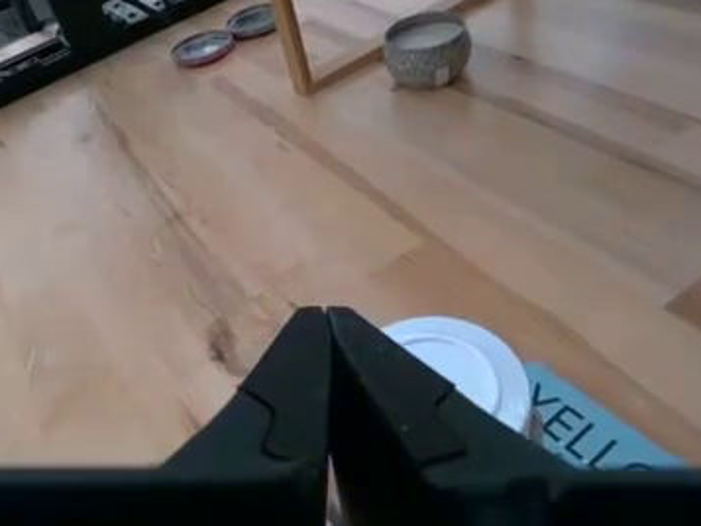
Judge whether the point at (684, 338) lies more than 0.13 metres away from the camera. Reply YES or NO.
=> YES
